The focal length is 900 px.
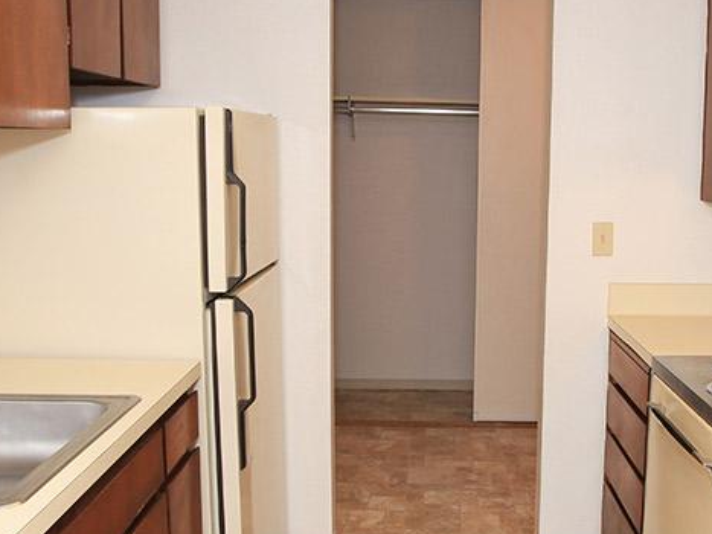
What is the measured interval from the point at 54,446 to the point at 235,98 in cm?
142

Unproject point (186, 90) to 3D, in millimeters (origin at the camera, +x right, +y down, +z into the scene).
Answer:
(-544, -583, 3100)

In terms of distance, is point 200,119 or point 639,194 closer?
point 200,119

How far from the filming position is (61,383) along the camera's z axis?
7.32ft

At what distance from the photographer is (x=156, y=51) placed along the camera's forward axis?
305cm

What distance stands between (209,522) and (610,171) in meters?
1.71

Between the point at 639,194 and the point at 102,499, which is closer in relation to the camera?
the point at 102,499

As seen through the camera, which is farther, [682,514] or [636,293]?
[636,293]

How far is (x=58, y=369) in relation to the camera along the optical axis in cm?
237

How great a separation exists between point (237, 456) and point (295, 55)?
4.36 ft

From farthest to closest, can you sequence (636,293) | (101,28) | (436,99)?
(436,99) → (636,293) → (101,28)

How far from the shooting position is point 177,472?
7.38ft

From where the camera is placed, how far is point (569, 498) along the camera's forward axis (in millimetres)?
3189

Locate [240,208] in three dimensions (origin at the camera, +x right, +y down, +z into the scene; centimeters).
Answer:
(-31, -16, 254)

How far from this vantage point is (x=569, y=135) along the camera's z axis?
3.02m

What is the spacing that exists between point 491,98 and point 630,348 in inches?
89.0

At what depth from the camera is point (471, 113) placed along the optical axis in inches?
205

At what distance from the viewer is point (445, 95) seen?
5.29 m

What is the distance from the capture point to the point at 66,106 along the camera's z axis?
92.3 inches

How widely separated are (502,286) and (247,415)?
2466 mm

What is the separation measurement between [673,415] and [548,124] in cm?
126

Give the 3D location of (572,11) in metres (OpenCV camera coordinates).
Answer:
(0.74, -0.86, 2.99)

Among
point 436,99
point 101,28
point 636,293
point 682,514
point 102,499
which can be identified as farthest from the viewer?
point 436,99
